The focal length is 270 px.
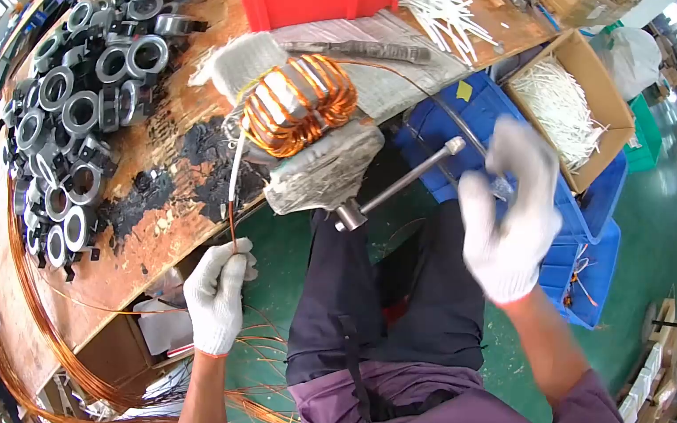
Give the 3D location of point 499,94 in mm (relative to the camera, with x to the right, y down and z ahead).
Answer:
(339, -254, 470)

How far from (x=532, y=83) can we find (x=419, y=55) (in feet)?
1.479

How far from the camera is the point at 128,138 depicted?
0.330m

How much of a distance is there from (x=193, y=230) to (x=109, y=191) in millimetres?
182

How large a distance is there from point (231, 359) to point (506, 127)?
4.060ft

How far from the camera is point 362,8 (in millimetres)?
343

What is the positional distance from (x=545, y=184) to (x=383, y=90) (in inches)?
10.37

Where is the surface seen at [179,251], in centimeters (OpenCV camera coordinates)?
(-21.3, 5.1, 31.7)

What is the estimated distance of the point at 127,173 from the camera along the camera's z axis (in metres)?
0.321

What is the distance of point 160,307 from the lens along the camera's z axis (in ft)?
2.443

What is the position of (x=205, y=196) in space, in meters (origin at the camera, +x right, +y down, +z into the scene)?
(-0.172, -0.021, 0.324)

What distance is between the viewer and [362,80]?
35.5cm

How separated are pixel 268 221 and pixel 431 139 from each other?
77.8 cm

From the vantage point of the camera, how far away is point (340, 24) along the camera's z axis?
370mm

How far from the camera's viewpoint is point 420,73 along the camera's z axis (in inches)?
14.23

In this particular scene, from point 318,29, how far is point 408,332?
555mm

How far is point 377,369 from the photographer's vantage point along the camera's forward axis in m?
0.422

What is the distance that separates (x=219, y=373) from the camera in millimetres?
282
